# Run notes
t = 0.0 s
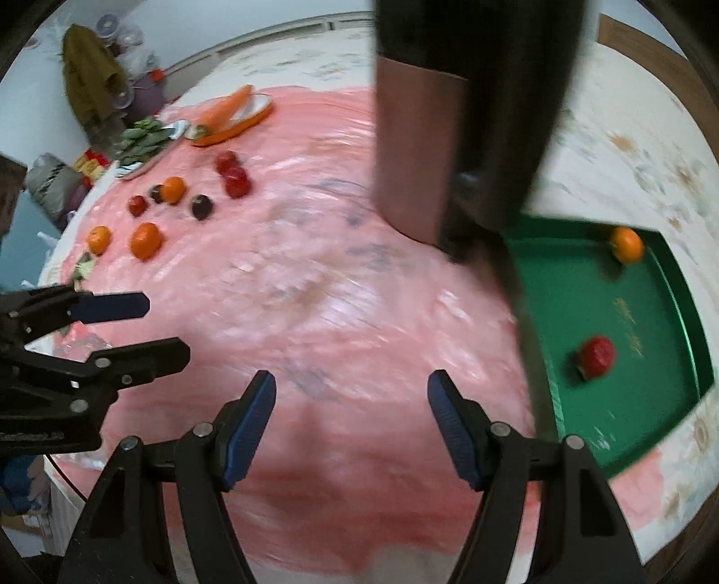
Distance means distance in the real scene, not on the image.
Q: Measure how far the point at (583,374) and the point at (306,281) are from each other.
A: ~23.0 cm.
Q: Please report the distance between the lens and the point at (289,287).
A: ~21.4 cm.
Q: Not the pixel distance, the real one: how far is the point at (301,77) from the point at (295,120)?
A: ~25.8 cm.
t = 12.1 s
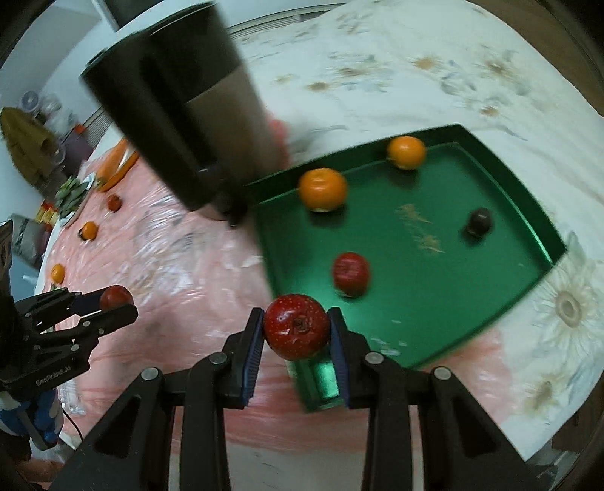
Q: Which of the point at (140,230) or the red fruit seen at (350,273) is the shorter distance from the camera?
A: The red fruit seen at (350,273).
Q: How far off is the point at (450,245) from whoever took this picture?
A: ~18.5 cm.
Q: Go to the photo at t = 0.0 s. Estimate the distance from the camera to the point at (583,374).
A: ~14.6 cm.
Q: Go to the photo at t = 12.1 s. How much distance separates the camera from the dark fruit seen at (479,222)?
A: ~16.6 cm.
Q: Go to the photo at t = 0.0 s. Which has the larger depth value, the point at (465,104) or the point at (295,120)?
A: The point at (295,120).
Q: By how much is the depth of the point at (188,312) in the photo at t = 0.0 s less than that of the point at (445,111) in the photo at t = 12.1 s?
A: 5.3 cm.
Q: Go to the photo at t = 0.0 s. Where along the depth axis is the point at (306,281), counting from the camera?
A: ~21.6 cm.
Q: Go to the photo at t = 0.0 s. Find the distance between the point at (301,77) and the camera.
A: ~46.5 cm.
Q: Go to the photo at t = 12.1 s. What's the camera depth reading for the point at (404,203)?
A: ~21.8 cm.
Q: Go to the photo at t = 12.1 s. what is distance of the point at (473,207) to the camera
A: ~19.6 cm.
